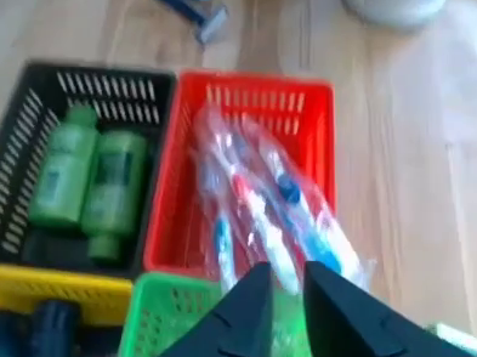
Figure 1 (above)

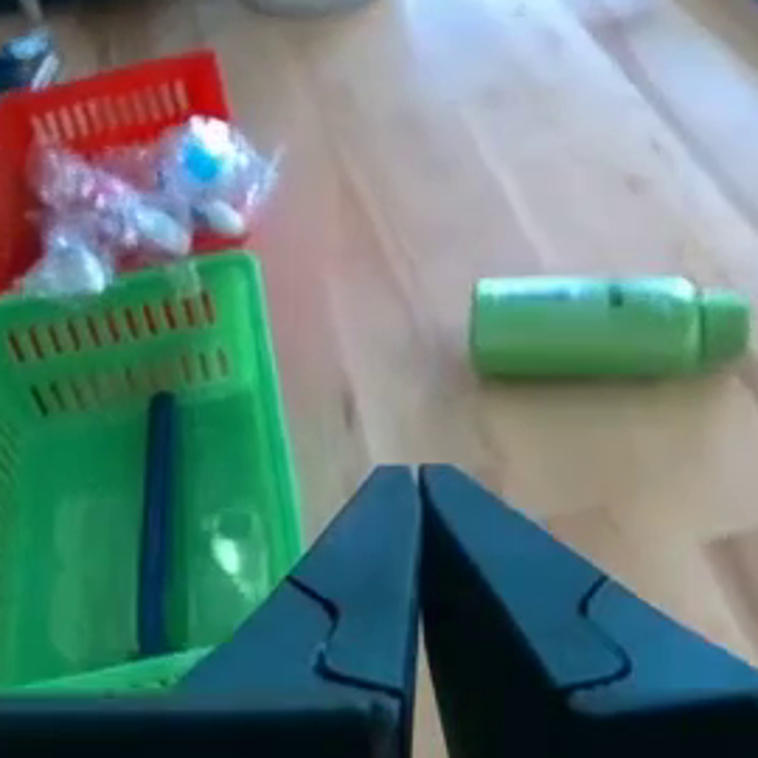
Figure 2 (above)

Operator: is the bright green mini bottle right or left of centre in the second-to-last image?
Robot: Left
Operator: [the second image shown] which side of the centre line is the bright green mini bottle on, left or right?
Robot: Right
